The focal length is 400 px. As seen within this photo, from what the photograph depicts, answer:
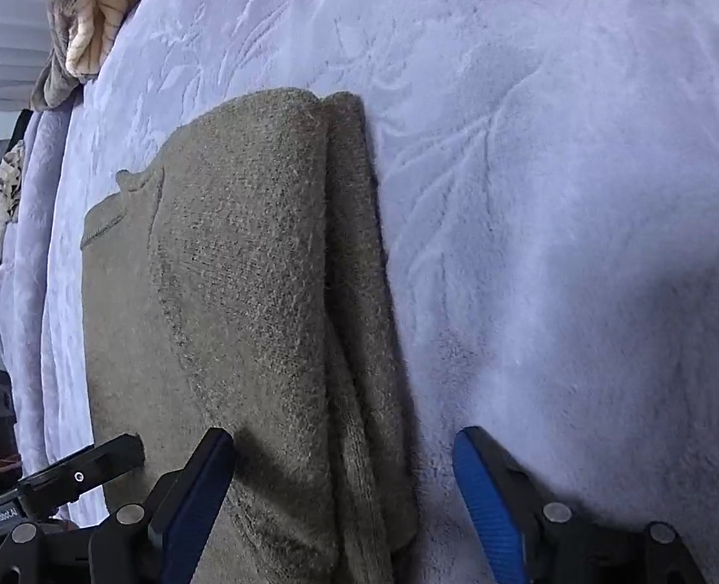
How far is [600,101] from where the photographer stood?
67 millimetres

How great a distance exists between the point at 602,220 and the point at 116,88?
0.350 metres

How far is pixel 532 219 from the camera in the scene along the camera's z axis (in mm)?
81

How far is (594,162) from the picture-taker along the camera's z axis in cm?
7.0

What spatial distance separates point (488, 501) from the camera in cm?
7.4

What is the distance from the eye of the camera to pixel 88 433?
413 millimetres

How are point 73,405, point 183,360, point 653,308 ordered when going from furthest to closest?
point 73,405 → point 183,360 → point 653,308

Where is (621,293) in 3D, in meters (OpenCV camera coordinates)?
(0.053, -0.001, 0.067)

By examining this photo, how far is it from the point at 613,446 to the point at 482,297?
46mm

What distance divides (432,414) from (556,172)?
0.221 feet

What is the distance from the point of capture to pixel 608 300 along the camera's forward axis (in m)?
0.069

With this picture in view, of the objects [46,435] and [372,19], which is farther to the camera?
[46,435]

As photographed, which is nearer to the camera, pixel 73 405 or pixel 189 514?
pixel 189 514

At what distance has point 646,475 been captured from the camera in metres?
0.060

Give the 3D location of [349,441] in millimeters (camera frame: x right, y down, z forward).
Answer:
(-2, 40, 101)

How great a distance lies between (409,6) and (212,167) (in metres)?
0.083

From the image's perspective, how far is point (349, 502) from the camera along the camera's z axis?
0.323 feet

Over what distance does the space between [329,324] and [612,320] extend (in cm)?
7.2

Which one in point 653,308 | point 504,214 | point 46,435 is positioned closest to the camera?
point 653,308

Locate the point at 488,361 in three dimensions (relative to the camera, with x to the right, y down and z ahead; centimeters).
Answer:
(3.0, 1.6, 8.9)

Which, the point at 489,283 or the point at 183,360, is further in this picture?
the point at 183,360

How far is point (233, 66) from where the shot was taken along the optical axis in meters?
0.160

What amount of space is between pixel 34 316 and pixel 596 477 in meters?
0.867
